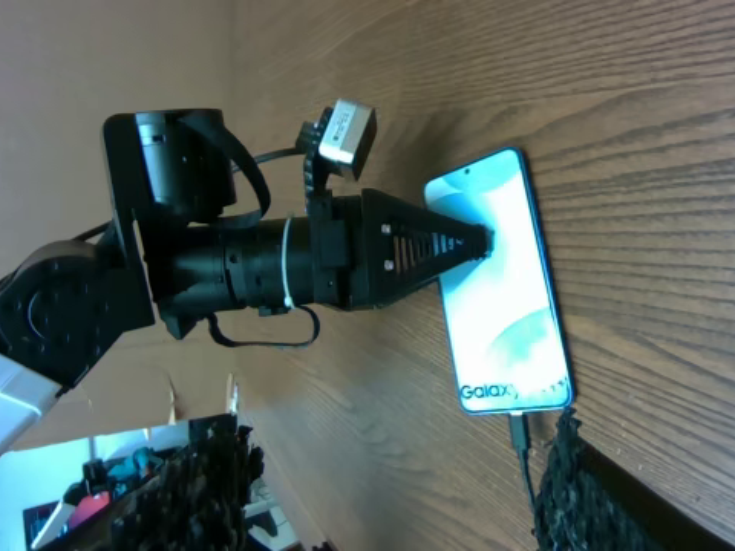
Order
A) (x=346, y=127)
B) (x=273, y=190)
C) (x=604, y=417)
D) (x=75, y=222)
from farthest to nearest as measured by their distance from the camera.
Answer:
(x=75, y=222)
(x=273, y=190)
(x=346, y=127)
(x=604, y=417)

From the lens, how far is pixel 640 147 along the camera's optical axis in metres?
0.233

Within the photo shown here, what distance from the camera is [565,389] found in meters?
0.271

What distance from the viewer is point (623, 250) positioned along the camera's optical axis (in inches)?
9.62

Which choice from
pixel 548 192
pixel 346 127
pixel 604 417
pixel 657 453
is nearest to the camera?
pixel 657 453

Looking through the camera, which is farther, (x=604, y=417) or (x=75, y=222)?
(x=75, y=222)

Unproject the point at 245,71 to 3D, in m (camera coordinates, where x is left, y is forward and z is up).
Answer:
(0.188, 0.786, 0.319)

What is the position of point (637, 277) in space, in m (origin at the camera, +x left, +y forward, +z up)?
(-0.135, 0.238, -0.001)

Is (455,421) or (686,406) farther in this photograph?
(455,421)

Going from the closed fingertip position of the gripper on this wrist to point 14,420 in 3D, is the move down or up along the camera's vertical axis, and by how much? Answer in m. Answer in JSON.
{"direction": "down", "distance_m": 0.041}

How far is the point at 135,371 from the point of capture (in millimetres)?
842

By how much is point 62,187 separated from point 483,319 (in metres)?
0.709

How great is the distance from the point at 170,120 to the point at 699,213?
27.2 centimetres

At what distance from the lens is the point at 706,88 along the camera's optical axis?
205 millimetres

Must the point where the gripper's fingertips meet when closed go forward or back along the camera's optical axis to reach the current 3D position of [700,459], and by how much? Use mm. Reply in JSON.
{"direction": "forward", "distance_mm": 121}

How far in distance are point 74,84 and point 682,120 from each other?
820mm

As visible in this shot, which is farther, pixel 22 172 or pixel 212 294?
pixel 22 172

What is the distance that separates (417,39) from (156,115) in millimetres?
215

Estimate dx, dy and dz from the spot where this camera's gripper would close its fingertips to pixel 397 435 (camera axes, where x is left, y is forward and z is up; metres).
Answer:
(-0.021, 0.352, -0.109)

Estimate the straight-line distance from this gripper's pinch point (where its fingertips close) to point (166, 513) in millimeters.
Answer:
44

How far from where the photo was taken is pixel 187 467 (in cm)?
7.6

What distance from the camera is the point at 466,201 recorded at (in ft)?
1.059

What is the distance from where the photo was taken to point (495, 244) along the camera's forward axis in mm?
308

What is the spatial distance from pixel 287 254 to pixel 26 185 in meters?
0.649

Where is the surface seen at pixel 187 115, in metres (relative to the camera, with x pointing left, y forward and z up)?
(0.100, 0.284, 0.090)

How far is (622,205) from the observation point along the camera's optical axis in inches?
9.60

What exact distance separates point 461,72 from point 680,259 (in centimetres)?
20.1
